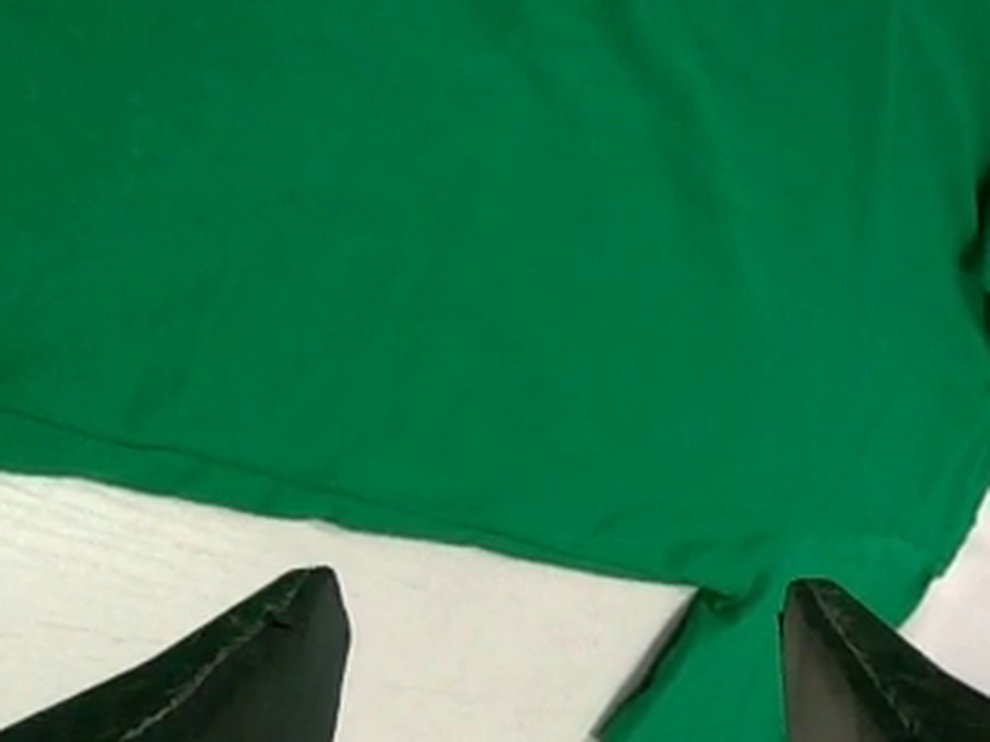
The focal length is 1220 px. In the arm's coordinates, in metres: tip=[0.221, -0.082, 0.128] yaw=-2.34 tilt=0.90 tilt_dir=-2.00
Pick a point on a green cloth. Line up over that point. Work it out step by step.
Green cloth: at (601, 140)
Spot straight below the gripper: (94, 323)
Offset right in the picture ≈ 0.126 m
Offset up in the picture ≈ -0.003 m
Picture right, in the arm's axes = (cos(yaw), sin(yaw)) = (cos(-2.34), sin(-2.34)) = (-0.696, -0.718)
Picture up, in the arm's axes = (-sin(yaw), cos(yaw)) = (0.718, -0.696)
Move = offset right * picture right + offset up * picture up = 0.126 * (-0.696, -0.718) + (-0.003) * (0.718, -0.696) = (-0.090, -0.088) m
New position = tip + move = (0.221, -0.082) + (-0.090, -0.088) = (0.131, -0.170) m
Distance to move = sqrt((-0.090)^2 + (-0.088)^2) = 0.126 m
Lined up before the move (within 0.02 m)? 0.126 >= 0.02, so no
